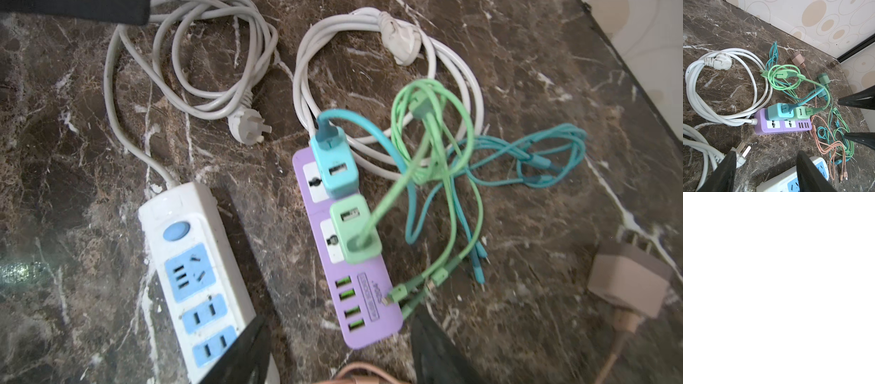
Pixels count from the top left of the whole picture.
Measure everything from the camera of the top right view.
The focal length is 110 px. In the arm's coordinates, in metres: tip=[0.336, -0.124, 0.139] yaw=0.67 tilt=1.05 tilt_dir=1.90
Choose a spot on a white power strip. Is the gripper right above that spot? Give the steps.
White power strip: at (781, 183)
Where the gripper would land: (727, 158)
Gap right in the image: about 0.097 m
Gap up in the image: about -0.039 m
Image right, in the arm's axes = (cos(yaw), sin(yaw)) = (cos(0.67), sin(0.67)) = (0.784, 0.621)
Image up, in the arm's axes = (-sin(yaw), cos(yaw)) = (-0.621, 0.784)
Move = gap right * image right + gap up * image up = 0.097 * (0.784, 0.621) + (-0.039) * (-0.621, 0.784) = (0.100, 0.030) m
Goal = tip + move = (0.336, -0.124) + (0.100, 0.030) = (0.436, -0.094) m
Distance to move = sqrt(0.100^2 + 0.030^2) = 0.104 m
Lined up (within 0.02 m)? 0.104 >= 0.02, so no
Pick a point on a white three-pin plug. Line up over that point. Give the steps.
White three-pin plug: at (740, 160)
Where the gripper would land: (727, 158)
Gap right in the image: about 0.015 m
Gap up in the image: about -0.004 m
Image right, in the arm's axes = (cos(yaw), sin(yaw)) = (cos(0.67), sin(0.67)) = (0.784, 0.621)
Image up, in the arm's axes = (-sin(yaw), cos(yaw)) = (-0.621, 0.784)
Move = gap right * image right + gap up * image up = 0.015 * (0.784, 0.621) + (-0.004) * (-0.621, 0.784) = (0.014, 0.006) m
Goal = tip + move = (0.336, -0.124) + (0.014, 0.006) = (0.350, -0.118) m
Distance to move = sqrt(0.014^2 + 0.006^2) = 0.015 m
Lined up already (within 0.02 m)? 0.015 < 0.02, so yes
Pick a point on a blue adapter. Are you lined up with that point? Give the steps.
Blue adapter: at (776, 112)
Where the gripper would land: (727, 158)
Gap right in the image: about 0.060 m
Gap up in the image: about 0.067 m
Image right, in the arm's axes = (cos(yaw), sin(yaw)) = (cos(0.67), sin(0.67)) = (0.784, 0.621)
Image up, in the arm's axes = (-sin(yaw), cos(yaw)) = (-0.621, 0.784)
Move = gap right * image right + gap up * image up = 0.060 * (0.784, 0.621) + 0.067 * (-0.621, 0.784) = (0.005, 0.090) m
Goal = tip + move = (0.336, -0.124) + (0.005, 0.090) = (0.341, -0.034) m
Distance to move = sqrt(0.005^2 + 0.090^2) = 0.090 m
Lined up (within 0.02 m)? 0.090 >= 0.02, so no
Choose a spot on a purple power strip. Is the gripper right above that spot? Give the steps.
Purple power strip: at (763, 128)
Where the gripper would land: (727, 158)
Gap right in the image: about 0.056 m
Gap up in the image: about 0.049 m
Image right, in the arm's axes = (cos(yaw), sin(yaw)) = (cos(0.67), sin(0.67)) = (0.784, 0.621)
Image up, in the arm's axes = (-sin(yaw), cos(yaw)) = (-0.621, 0.784)
Move = gap right * image right + gap up * image up = 0.056 * (0.784, 0.621) + 0.049 * (-0.621, 0.784) = (0.013, 0.073) m
Goal = tip + move = (0.336, -0.124) + (0.013, 0.073) = (0.349, -0.051) m
Distance to move = sqrt(0.013^2 + 0.073^2) = 0.074 m
Lined up (within 0.02 m)? 0.074 >= 0.02, so no
